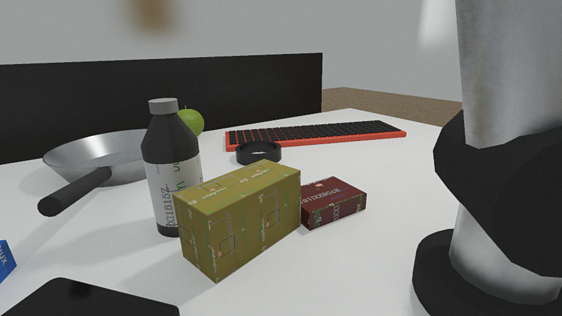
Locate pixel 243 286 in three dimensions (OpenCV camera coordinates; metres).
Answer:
(-0.035, 0.122, 0.274)

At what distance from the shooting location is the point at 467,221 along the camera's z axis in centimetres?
22.2

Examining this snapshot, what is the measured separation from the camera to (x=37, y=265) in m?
0.309

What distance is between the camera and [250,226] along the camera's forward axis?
0.965 ft

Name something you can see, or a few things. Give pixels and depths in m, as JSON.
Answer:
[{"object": "pan", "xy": [91, 157], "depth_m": 0.609}, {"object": "keyboard", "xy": [315, 134], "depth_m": 0.693}, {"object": "box", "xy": [329, 202], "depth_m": 0.369}]

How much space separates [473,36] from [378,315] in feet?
0.712

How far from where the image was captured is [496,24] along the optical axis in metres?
0.160

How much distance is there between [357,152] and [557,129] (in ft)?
1.497

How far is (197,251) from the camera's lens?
28.6 centimetres

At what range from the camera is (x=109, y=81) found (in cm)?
81.0

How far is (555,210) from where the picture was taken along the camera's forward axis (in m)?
0.164

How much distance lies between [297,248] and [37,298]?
0.804ft

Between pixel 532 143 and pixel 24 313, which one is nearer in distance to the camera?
pixel 532 143

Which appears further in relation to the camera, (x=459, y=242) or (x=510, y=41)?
(x=459, y=242)

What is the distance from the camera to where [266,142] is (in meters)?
0.623

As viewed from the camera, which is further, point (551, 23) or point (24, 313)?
point (24, 313)

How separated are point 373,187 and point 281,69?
0.739 m

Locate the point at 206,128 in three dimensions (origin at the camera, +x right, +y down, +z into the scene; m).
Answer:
(-0.255, -0.100, 0.995)
